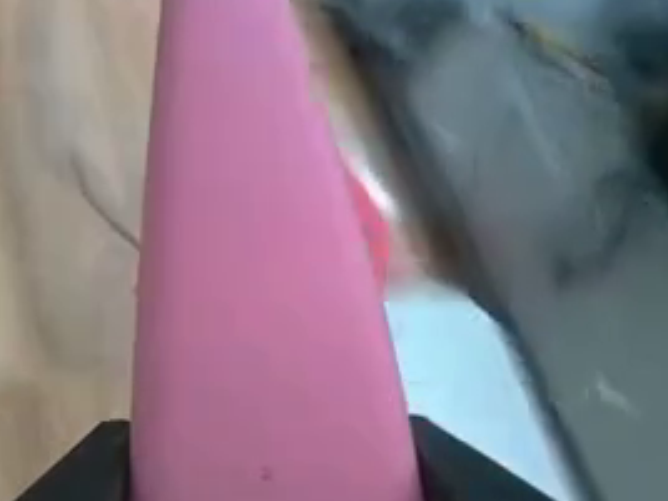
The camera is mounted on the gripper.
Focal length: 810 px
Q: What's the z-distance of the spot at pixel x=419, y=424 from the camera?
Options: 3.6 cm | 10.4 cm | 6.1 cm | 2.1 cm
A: 10.4 cm
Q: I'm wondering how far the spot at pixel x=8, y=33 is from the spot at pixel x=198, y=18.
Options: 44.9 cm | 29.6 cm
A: 29.6 cm
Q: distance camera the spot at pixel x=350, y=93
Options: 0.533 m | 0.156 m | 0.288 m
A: 0.533 m
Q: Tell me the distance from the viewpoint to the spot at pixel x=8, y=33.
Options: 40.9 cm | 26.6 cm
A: 40.9 cm
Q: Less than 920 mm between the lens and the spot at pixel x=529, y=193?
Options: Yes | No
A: Yes
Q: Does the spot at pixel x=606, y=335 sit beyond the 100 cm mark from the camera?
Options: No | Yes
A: Yes
